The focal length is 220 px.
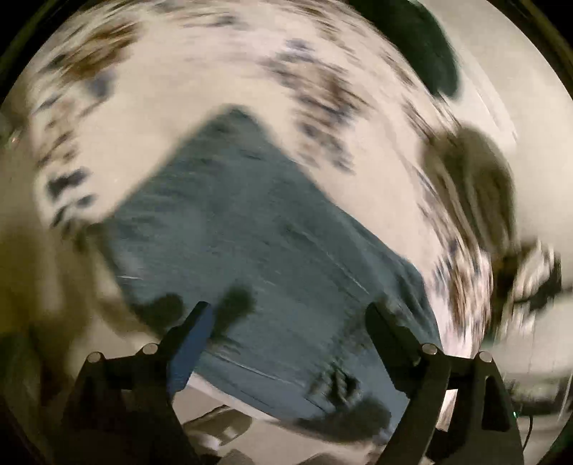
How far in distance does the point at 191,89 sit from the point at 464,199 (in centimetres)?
51.0

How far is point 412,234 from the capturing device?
11.87 inches

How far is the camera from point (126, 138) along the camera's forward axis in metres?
0.123

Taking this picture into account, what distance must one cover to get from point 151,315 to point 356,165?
0.272 meters

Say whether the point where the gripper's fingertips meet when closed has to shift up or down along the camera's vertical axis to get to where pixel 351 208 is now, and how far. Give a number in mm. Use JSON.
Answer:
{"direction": "up", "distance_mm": 73}

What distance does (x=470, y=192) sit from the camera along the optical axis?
32.2 centimetres

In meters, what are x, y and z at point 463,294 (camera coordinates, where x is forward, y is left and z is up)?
(0.393, -0.402, -0.121)

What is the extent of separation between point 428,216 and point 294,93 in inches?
11.81

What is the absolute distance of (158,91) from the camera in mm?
140

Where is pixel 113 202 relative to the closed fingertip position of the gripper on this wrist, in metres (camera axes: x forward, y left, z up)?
(-0.014, 0.122, 0.062)

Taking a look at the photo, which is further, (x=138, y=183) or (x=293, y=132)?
(x=293, y=132)

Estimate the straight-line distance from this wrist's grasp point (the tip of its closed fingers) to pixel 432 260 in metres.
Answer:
0.311

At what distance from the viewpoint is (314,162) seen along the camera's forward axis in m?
0.230

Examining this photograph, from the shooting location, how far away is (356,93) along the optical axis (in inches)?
12.16

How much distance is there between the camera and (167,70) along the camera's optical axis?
14.5 cm

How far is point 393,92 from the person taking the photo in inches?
15.50

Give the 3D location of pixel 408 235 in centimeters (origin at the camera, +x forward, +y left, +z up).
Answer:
(29.6, -17.4, 0.9)

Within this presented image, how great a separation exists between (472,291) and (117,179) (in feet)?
2.291

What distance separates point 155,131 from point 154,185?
1.85 inches

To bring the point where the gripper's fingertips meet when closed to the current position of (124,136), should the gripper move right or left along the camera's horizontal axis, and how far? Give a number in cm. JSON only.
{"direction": "left", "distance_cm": 12.7}

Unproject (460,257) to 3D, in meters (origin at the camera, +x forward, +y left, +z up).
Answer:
(0.401, -0.390, -0.034)

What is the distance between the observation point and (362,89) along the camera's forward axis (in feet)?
1.057

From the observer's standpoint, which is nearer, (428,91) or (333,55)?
(333,55)

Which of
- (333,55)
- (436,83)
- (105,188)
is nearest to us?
(105,188)

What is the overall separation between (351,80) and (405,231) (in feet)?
0.927

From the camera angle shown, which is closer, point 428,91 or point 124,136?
point 124,136

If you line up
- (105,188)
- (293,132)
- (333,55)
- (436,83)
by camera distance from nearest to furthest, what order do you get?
(105,188), (293,132), (333,55), (436,83)
